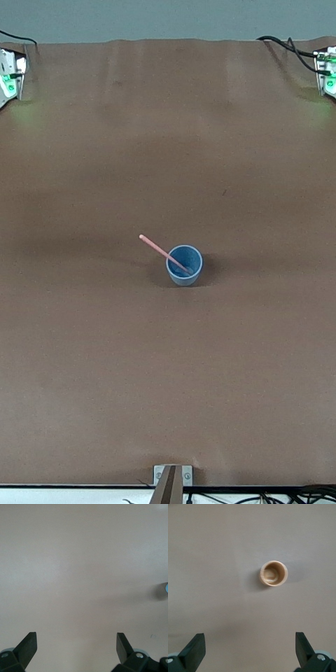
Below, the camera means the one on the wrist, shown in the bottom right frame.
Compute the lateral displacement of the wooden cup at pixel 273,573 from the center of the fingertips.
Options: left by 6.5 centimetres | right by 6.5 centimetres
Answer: right by 6.5 centimetres
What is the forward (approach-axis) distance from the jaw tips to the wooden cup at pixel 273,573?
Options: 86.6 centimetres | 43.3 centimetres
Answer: 43.3 centimetres
